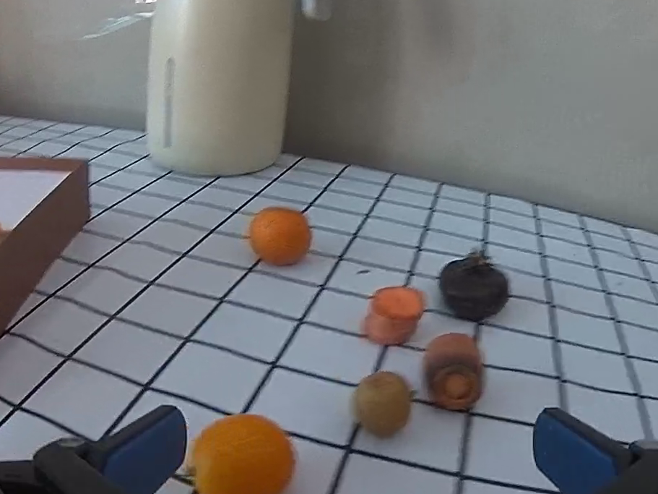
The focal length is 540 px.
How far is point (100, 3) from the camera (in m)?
0.549
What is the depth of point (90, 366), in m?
0.232
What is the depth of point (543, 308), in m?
0.333
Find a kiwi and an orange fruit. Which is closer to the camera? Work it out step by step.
Kiwi: pixel (380, 401), depth ~ 20.9 cm
Orange fruit: pixel (239, 463), depth ~ 16.7 cm
Comparison: 16.7 < 20.9
Answer: orange fruit
